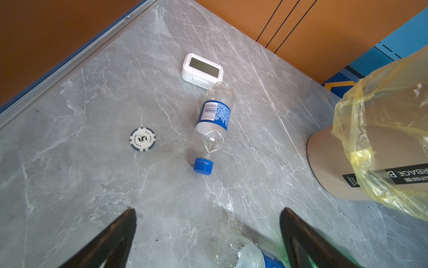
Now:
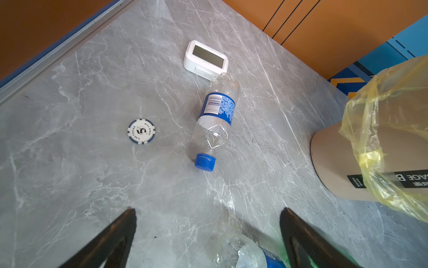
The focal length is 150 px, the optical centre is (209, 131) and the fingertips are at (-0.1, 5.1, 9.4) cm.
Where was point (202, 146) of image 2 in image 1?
[200, 151]
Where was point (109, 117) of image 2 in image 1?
[112, 127]
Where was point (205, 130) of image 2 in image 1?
[202, 136]
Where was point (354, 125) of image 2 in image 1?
[343, 125]
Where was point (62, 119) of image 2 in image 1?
[69, 130]
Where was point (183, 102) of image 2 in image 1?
[181, 111]
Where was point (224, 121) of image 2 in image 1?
[220, 126]
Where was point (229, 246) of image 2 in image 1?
[227, 247]
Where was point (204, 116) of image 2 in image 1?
[201, 122]
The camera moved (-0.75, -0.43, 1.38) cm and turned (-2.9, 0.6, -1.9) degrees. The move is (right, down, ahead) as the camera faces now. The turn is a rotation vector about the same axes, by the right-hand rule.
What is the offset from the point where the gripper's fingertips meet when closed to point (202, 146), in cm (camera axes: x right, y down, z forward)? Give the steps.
In image 1: (200, 151)
Lens distortion: small
With the camera's turn undone = (200, 151) rotated by (2.9, -0.6, 1.9) degrees = (198, 143)
Parallax in x = 198 − 202 = -4 px, too small to triangulate
Depth by eye ≈ 23.1 cm
Right of the camera ≈ -0.9 cm
Down from the camera ≈ 2.2 cm
Offset = (right, down, depth) − fingertips = (-0.9, 2.2, 23.1) − (-0.1, 5.1, 9.4) = (-0.8, -2.9, 13.7) cm
Between the fingers? no
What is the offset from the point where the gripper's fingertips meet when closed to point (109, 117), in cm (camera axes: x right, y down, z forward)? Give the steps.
In image 1: (112, 127)
Lens distortion: small
With the camera's turn undone = (112, 127) rotated by (2.9, -0.6, 1.9) degrees = (110, 116)
Parallax in x = 110 − 109 = 1 px, too small to triangulate
Depth by eye ≈ 23.0 cm
Right of the camera ≈ -15.3 cm
Down from the camera ≈ -2.0 cm
Offset = (right, down, depth) − fingertips = (-15.3, -2.0, 23.0) − (-0.1, 5.1, 9.4) = (-15.2, -7.1, 13.6) cm
Between the fingers? no
